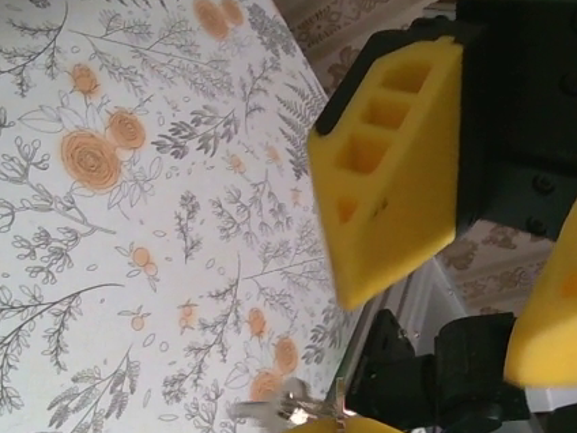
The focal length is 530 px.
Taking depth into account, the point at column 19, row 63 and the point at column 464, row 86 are 27.8 centimetres apart.
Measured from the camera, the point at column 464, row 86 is 13.0 centimetres away.
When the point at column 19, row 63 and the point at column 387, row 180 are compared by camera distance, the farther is the point at column 19, row 63.
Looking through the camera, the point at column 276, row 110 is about 52.7 centimetres away.
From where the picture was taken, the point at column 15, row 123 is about 30.3 centimetres away.
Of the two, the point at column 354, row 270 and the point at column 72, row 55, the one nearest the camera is the point at column 354, row 270.
